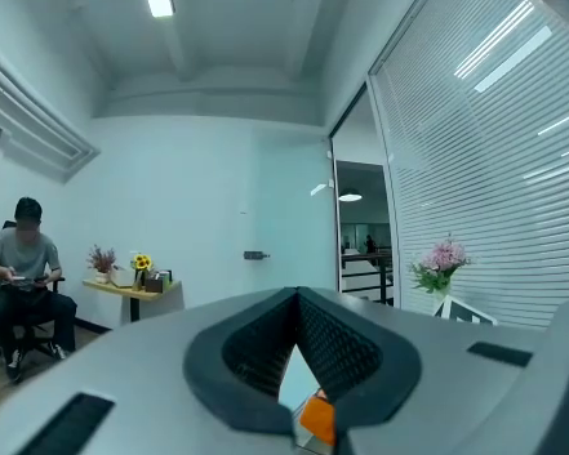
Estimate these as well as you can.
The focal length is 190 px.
nearer to lens (the spot at pixel (172, 132) / the spot at pixel (310, 66)):
spot at pixel (172, 132)
the spot at pixel (172, 132) ↔ the spot at pixel (310, 66) distance (metres):
2.1
the spot at pixel (263, 272) depth (from camera) (metres):
1.8
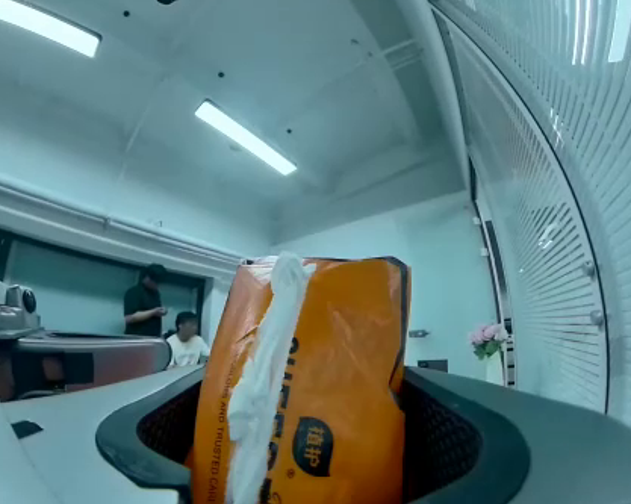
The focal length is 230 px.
nearer to lens (the spot at pixel (215, 168) / the spot at pixel (501, 135)):
spot at pixel (501, 135)
the spot at pixel (215, 168) ↔ the spot at pixel (350, 117) distance (metres):
2.0
the spot at pixel (282, 58) depth (from camera) (metres):
1.8
